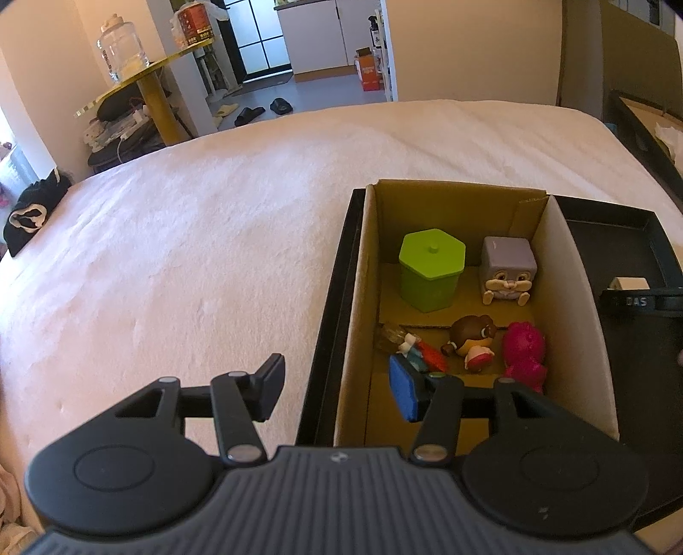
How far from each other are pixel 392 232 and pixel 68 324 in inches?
19.87

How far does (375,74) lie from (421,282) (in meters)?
2.163

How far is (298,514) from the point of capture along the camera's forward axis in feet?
0.141

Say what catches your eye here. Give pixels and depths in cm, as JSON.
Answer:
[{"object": "grey bunny cube", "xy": [508, 273], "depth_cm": 23.7}, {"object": "cardboard box", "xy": [572, 299], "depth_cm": 17.6}, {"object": "pale blanket", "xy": [191, 256], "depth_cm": 39.8}, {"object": "pink toy", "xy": [523, 349], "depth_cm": 20.3}, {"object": "green hexagonal container", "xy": [430, 268], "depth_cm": 23.7}, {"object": "brown figurine", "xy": [472, 337], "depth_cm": 22.9}]

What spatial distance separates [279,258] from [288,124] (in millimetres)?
419

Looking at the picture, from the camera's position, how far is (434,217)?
25.7 cm

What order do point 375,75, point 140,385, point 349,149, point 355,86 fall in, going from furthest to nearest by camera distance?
point 355,86
point 375,75
point 349,149
point 140,385

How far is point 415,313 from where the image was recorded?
27.1 cm

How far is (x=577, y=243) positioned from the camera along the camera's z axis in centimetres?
29.3

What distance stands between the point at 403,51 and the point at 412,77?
151mm

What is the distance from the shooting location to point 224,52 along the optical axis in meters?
2.490

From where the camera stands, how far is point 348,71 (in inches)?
91.11

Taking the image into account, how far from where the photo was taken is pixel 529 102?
4.253ft

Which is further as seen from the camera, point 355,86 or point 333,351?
point 355,86

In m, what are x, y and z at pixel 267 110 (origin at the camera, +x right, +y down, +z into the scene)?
(-0.519, -1.278, 2.054)

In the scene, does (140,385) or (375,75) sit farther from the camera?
(375,75)

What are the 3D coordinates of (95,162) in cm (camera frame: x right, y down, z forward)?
(-123.7, -62.2, 117.5)

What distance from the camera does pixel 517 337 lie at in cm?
21.2
